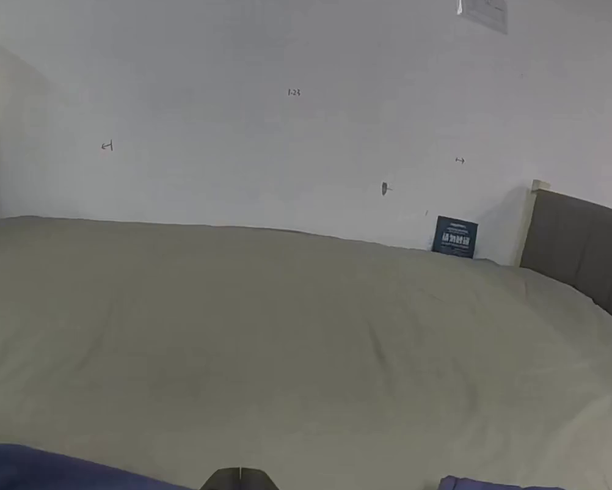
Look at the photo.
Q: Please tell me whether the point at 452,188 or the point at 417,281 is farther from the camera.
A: The point at 452,188 is farther.
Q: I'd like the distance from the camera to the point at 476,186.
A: The camera is 1.214 metres from the point at 476,186.
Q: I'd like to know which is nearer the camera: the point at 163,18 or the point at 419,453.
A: That would be the point at 419,453.
